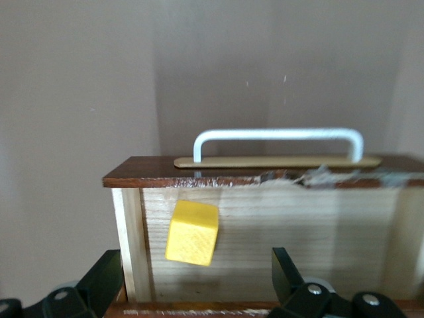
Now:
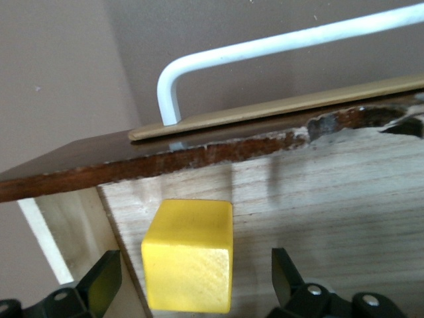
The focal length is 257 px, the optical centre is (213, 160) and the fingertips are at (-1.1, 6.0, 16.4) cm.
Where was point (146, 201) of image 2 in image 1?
[167, 199]
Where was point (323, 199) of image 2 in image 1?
[269, 213]
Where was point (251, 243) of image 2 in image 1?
[225, 234]
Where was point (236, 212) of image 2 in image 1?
[219, 213]
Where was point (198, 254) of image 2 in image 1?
[199, 230]
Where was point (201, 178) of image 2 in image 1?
[203, 190]
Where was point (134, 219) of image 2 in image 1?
[157, 209]
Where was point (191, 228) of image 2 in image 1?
[197, 216]
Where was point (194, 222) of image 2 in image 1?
[198, 214]
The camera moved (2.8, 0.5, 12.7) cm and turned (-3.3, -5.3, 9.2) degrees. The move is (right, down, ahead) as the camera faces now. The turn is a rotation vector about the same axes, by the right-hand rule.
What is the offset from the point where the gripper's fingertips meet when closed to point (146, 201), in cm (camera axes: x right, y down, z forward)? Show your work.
Same point in image 1: (167, 199)
Lens distortion: small
Without the rotation = (167, 199) rotated by (3.3, 5.3, -9.2) degrees = (197, 189)
Parallax in x = 197 - 146 = 51 px
Pixels from centre = 197 - 213 = -16 px
Depth = (focal length * move right - pixels from centre * move ahead) / parallax = (257 * 2.8 - (-16) * 12.7) / 51 = (719.6 - (-203.2)) / 51 = 922.8 / 51 = 18.1 cm
Right of the camera = (x - centre x) * depth / focal length = (146 - 213) * 18.1 / 257 = -4.7 cm
Down from the camera = (y - centre y) * depth / focal length = (201 - 160) * 18.1 / 257 = 2.9 cm
From the fingertips = (right, down, depth) - fingertips = (-4.7, 2.9, 18.1) - (-1.1, 6.0, 16.4) = (-3.6, -3.1, 1.7) cm
Between the fingers? no
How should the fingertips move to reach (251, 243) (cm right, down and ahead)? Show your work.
Same point in image 1: (225, 234)
Lens distortion: small
Without the rotation = (225, 234) rotated by (3.3, 5.3, -9.2) degrees = (259, 214)
Parallax in y = 214 - 243 = -29 px
Pixels from centre = 214 - 160 = 54 px
Depth = (focal length * move down - pixels from centre * move ahead) / parallax = (257 * 0.5 - 54 * 12.7) / (-29) = (128.5 - 685.8) / (-29) = -557.3 / (-29) = 19.2 cm
Right of the camera = (x - centre x) * depth / focal length = (251 - 213) * 19.2 / 257 = 2.8 cm
Down from the camera = (y - centre y) * depth / focal length = (243 - 160) * 19.2 / 257 = 6.2 cm
From the fingertips = (right, down, depth) - fingertips = (2.8, 6.2, 19.2) - (-1.1, 6.0, 16.4) = (3.9, 0.2, 2.8) cm
Between the fingers? no
